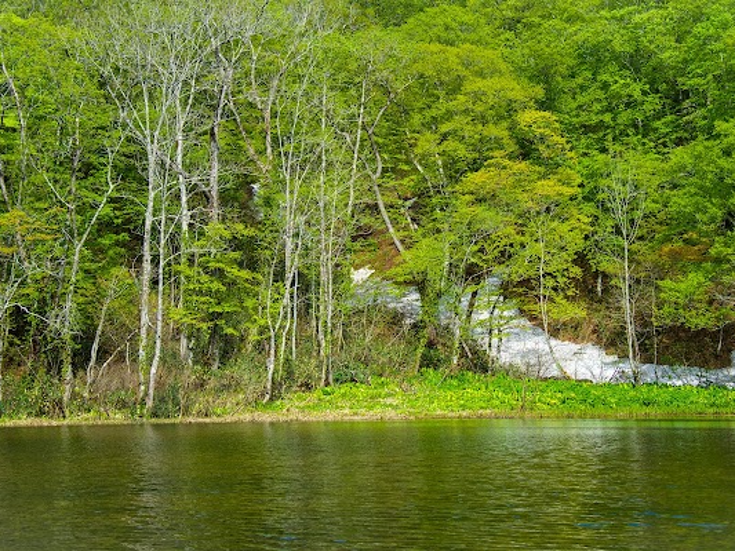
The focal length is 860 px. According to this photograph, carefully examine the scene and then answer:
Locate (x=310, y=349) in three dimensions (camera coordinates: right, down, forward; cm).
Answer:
(-267, 348, 4071)

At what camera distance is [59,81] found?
39446mm

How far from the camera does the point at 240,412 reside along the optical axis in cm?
3344

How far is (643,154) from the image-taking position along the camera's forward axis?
157 feet

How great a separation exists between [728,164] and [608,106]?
1500 cm

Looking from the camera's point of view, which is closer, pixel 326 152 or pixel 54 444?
pixel 54 444

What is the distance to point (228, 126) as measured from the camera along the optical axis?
45930 millimetres

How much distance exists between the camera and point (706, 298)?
40.8 metres

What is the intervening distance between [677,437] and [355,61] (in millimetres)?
29022

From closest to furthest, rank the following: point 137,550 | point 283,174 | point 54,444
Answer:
point 137,550
point 54,444
point 283,174

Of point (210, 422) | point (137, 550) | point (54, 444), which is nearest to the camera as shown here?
point (137, 550)

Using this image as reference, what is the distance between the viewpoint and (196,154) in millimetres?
42092

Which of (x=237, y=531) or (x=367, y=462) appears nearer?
(x=237, y=531)

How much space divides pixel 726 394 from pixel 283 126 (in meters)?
24.3

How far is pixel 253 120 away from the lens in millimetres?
48767

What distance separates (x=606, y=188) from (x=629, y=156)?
3.12 meters

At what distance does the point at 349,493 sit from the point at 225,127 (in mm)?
33677

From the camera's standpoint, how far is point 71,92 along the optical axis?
38.5m

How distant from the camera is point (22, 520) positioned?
13061mm

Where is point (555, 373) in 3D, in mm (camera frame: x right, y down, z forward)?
(9196, 4834, 42185)

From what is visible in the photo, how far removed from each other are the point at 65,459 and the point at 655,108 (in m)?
41.0

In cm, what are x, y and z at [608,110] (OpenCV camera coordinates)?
(1495, -1021, 5327)

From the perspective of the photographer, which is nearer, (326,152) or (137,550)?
(137,550)
